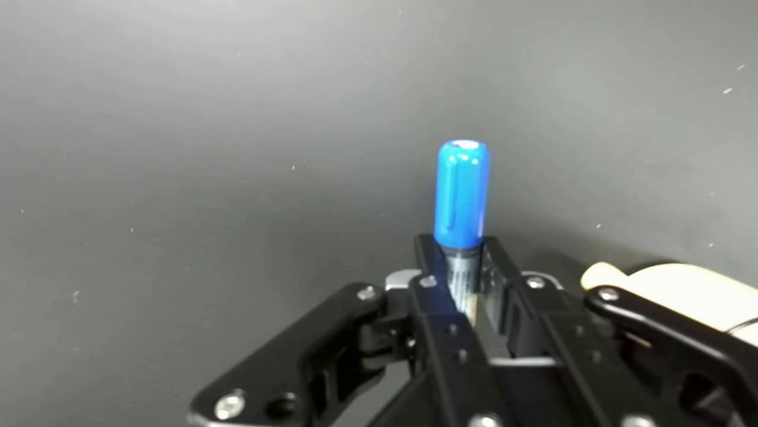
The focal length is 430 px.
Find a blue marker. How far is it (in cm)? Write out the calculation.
Location: (464, 153)
Opposite edges: (434, 228), (482, 232)
Span in the image = sqrt((482 - 434)^2 + (232 - 228)^2) = 48 px
Real span ≈ 1.8 cm
Depth = focal length * real span / span in the image = 430 * 1.8 / 48 = 16.1 cm
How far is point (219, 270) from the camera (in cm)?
27.4
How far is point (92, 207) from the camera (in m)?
0.271
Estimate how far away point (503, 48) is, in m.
0.238
